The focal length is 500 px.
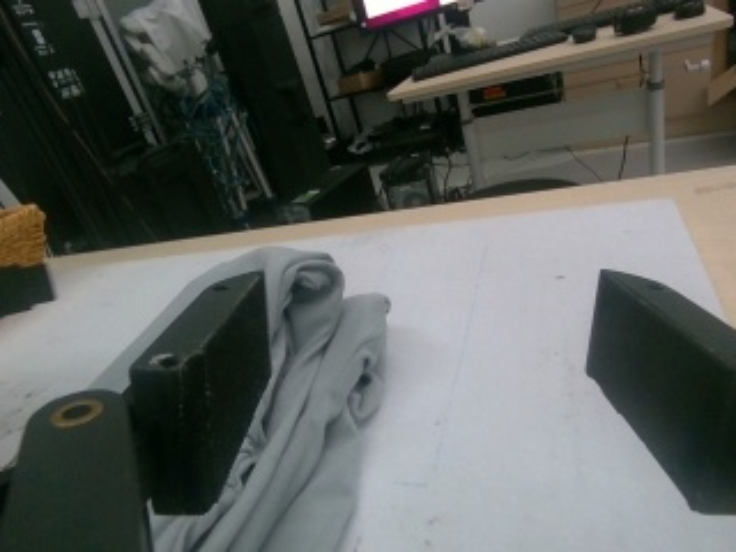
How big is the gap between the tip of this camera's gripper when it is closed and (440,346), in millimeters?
166

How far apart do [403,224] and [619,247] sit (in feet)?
0.678

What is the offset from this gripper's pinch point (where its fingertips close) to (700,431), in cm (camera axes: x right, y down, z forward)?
(3.6, 1.6, -4.1)

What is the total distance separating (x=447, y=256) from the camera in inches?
14.19

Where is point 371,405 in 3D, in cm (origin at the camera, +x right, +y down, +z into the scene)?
(0.2, 6.2, 24.1)

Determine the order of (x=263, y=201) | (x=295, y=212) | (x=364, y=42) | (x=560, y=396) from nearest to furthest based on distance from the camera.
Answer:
(x=560, y=396) → (x=295, y=212) → (x=263, y=201) → (x=364, y=42)

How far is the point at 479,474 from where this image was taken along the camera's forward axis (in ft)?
0.636

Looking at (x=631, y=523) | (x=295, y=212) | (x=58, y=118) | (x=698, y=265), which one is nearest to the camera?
(x=631, y=523)

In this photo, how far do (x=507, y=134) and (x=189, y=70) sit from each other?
5.105 ft

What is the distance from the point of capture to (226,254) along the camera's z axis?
495 millimetres

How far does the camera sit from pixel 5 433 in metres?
0.320

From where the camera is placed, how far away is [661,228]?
0.313 meters

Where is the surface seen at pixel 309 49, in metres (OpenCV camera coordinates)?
(-0.345, -1.339, 2.952)

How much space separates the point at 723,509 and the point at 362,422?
179 mm

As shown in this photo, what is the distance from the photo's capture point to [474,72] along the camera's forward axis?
1.276 m

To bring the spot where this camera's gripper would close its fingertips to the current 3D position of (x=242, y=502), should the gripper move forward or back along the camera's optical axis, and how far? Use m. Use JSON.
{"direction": "forward", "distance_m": 0.077}

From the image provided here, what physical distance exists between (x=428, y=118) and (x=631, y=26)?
195.7cm

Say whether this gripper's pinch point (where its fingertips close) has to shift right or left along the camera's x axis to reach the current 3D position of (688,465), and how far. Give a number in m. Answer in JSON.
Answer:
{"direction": "right", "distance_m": 0.036}

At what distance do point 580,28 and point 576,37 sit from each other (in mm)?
81

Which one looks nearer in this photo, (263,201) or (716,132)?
(716,132)

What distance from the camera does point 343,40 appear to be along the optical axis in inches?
124.10

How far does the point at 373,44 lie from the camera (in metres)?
3.076

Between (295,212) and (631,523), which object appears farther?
(295,212)

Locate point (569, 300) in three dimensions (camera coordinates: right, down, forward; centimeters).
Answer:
(11.2, 1.3, 27.5)

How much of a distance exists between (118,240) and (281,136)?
122.2 centimetres

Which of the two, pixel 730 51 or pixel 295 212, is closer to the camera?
pixel 295 212

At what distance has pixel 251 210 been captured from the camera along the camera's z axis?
2488mm
